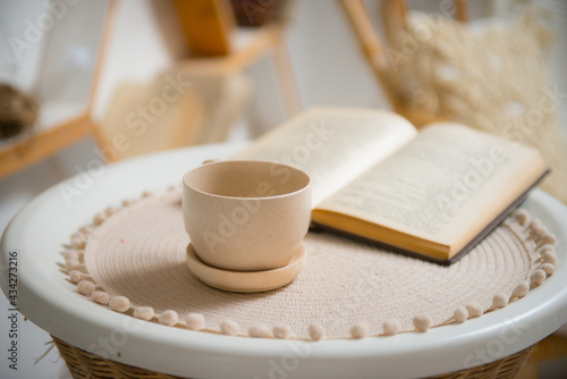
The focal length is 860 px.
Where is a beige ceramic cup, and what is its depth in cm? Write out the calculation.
Pixel: (246, 213)
Edge pixels: (183, 210), (310, 217)
Apparent size = sqrt((310 - 183)**2 + (217 - 210)**2) = 127 px
Physical size ~ 8.7 cm
Depth = focal length * physical size / apparent size = 860 * 8.7 / 127 = 58.9 cm
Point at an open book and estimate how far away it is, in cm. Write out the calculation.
Pixel: (404, 178)
Edge pixels: (238, 153), (522, 199)
Apparent size = sqrt((522 - 238)**2 + (199 - 153)**2) = 288 px
Physical size ~ 24.5 cm
Depth = focal length * physical size / apparent size = 860 * 24.5 / 288 = 73.2 cm
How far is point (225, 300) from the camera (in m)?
0.596
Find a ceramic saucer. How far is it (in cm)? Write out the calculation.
Pixel: (246, 276)
Edge pixels: (194, 274), (301, 270)
Apparent size = sqrt((301 - 194)**2 + (274 - 270)**2) = 107 px
Physical size ~ 7.4 cm
Depth = focal length * physical size / apparent size = 860 * 7.4 / 107 = 59.5 cm
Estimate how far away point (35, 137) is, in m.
0.909
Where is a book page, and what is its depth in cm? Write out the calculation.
Pixel: (442, 184)
Edge pixels: (318, 207), (542, 161)
Apparent size = sqrt((542 - 318)**2 + (207 - 161)**2) = 229 px
Physical size ~ 19.1 cm
Depth = focal length * physical size / apparent size = 860 * 19.1 / 229 = 71.7 cm
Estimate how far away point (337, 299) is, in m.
0.603
